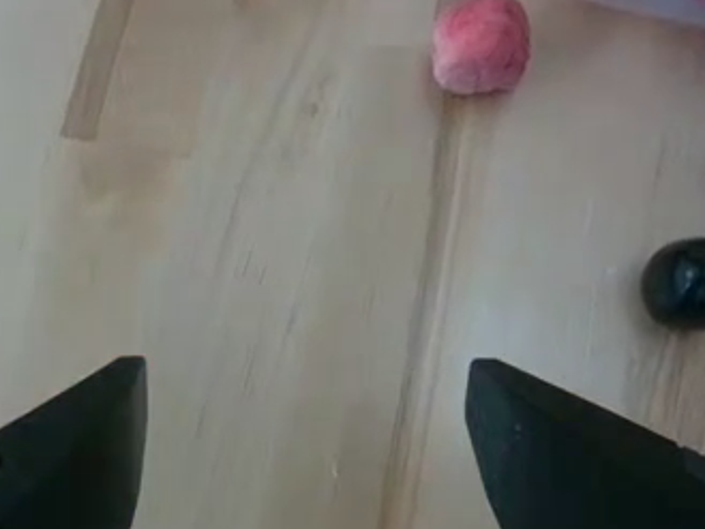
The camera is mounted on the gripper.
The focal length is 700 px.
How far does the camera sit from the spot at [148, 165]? ~20.9 cm
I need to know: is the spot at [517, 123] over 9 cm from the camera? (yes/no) yes
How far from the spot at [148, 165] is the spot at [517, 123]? ~11.1 cm
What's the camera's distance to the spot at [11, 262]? ~20.1 cm
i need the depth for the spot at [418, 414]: ~19.5 cm
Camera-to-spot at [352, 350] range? ~19.8 cm
